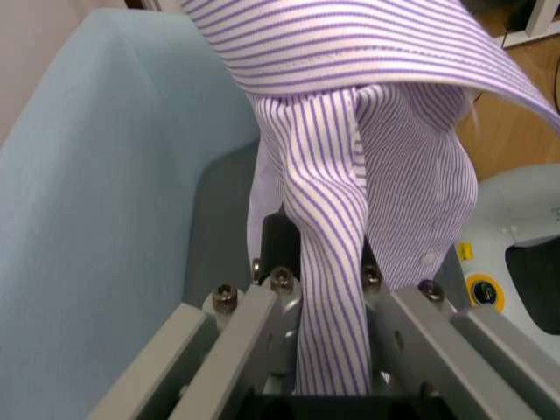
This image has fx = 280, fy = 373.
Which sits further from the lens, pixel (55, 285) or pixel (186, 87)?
pixel (186, 87)

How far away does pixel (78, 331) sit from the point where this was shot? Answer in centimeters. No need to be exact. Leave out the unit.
41

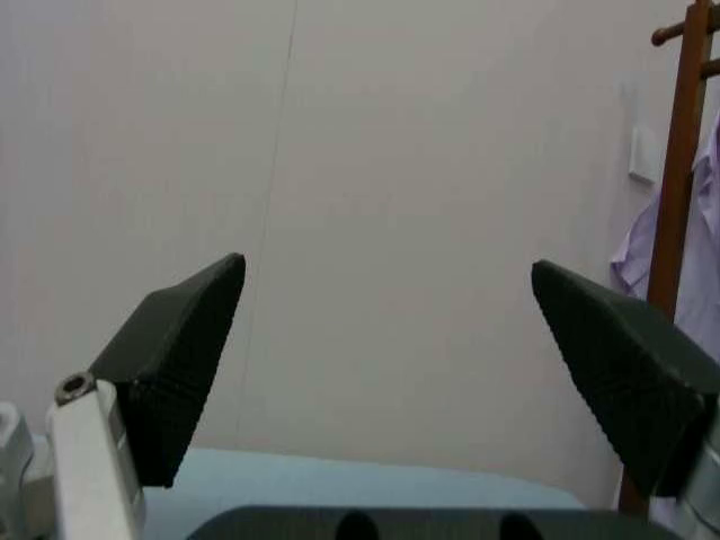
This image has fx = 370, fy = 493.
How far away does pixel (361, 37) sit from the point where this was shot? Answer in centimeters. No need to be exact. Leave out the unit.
61

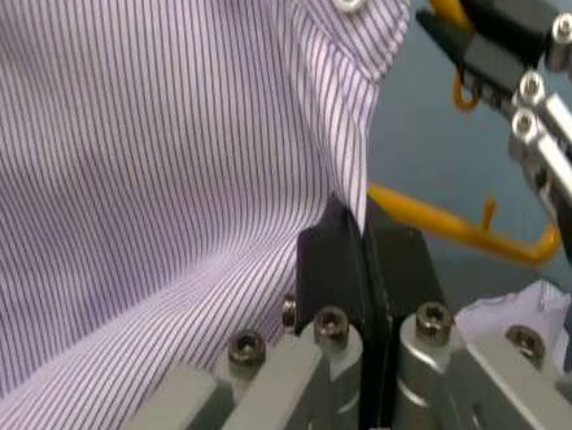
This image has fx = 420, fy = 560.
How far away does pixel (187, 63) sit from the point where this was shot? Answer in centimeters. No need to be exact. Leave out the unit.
16

